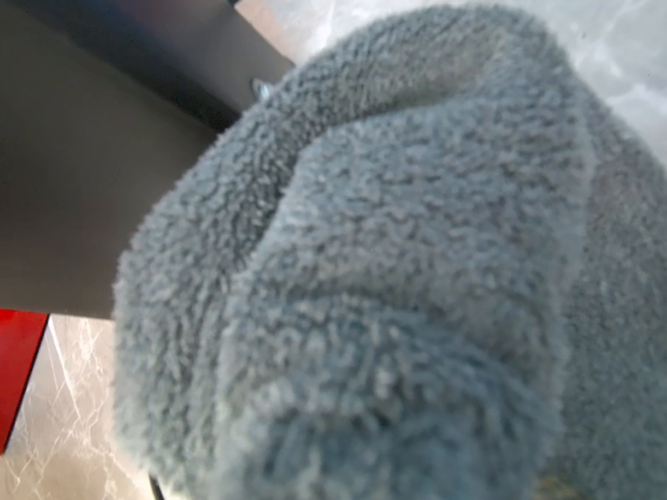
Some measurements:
Operator: Between the surface at column 235, row 261 and the surface at column 621, row 52, which is at greater depth?
(A) the surface at column 235, row 261 (B) the surface at column 621, row 52
Robot: B
Operator: Would you say the surface at column 314, row 132 is behind the surface at column 16, row 444, depth-wise, from the camera's view?
(A) No (B) Yes
Robot: A
Operator: What depth would a depth sensor at the camera report for the surface at column 289, row 152?
(A) 0.062 metres (B) 0.028 metres
Robot: A
Operator: Given 0.1 metres, is the surface at column 100, row 482 nearer the camera than that?
(A) No (B) Yes
Robot: A
